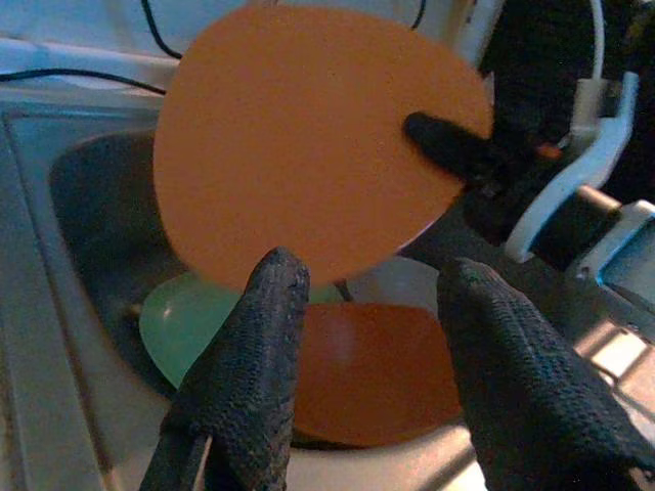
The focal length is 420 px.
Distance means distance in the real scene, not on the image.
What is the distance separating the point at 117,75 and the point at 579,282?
45.3 cm

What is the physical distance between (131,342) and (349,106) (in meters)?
0.280

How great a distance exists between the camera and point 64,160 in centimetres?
31.1

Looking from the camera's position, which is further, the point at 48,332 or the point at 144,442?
the point at 48,332

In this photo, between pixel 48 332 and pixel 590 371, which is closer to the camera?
pixel 590 371

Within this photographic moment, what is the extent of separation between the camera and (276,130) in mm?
283

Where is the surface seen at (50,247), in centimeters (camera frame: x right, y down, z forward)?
(-15.1, -0.2, 22.2)

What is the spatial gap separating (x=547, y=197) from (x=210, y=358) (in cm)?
21.2

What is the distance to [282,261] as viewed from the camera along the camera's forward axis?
9.4cm

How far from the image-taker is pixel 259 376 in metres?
0.063

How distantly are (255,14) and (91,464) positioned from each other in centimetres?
32.0

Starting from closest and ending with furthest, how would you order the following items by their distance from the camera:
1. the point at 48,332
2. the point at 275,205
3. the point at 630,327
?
the point at 48,332 → the point at 630,327 → the point at 275,205

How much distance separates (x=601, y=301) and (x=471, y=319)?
17.5 cm

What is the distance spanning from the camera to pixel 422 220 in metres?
0.244

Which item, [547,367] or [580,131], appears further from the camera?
[580,131]

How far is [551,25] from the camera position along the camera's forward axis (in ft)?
1.669

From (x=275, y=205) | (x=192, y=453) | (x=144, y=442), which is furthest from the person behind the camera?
(x=275, y=205)

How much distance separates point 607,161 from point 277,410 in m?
0.241

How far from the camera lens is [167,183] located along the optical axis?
278mm

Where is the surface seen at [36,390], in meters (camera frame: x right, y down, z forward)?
(-0.108, 0.051, 0.151)

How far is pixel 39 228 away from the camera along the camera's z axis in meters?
0.232

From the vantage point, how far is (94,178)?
341mm

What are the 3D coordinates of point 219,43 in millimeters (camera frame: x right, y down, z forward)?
(-86, -159, 316)
